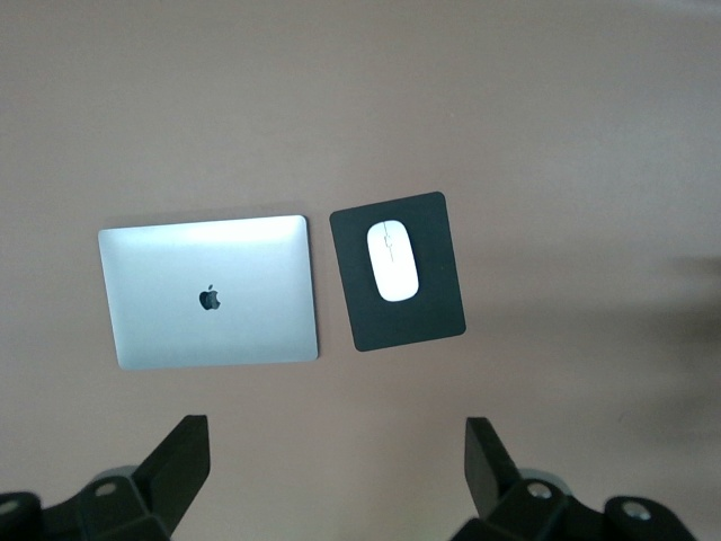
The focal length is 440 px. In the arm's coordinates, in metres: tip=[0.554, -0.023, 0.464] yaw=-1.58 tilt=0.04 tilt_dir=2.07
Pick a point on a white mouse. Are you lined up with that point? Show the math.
White mouse: pixel (389, 242)
Spot straight below the gripper: (369, 283)
Offset right in the picture: about 0.029 m
Offset up in the picture: about 0.058 m
Picture right, in the arm's axes = (cos(yaw), sin(yaw)) = (cos(-1.58), sin(-1.58)) = (-0.009, -1.000)
Picture up, in the arm's axes = (-sin(yaw), cos(yaw)) = (1.000, -0.009)
Move = offset right * picture right + offset up * picture up = 0.029 * (-0.009, -1.000) + 0.058 * (1.000, -0.009) = (0.058, -0.030) m
Target = tip + move = (0.554, -0.023) + (0.058, -0.030) = (0.612, -0.053) m
Distance to move = sqrt(0.058^2 + (-0.030)^2) = 0.065 m
Lined up (within 0.02 m)? 0.065 >= 0.02, so no
